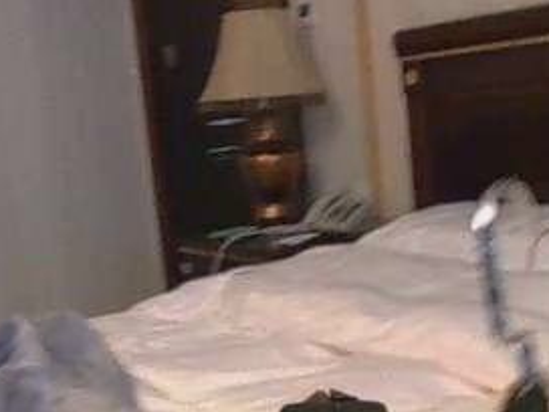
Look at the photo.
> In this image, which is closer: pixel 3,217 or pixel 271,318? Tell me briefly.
Closer: pixel 271,318
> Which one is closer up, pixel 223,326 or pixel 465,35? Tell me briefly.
Pixel 223,326 is nearer.
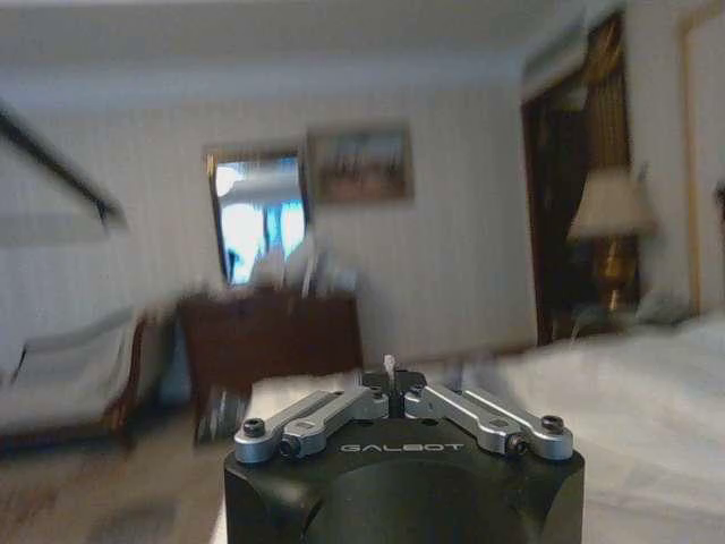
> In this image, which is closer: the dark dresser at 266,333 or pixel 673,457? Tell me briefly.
Closer: pixel 673,457
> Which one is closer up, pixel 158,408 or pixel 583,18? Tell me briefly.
Pixel 583,18 is nearer.
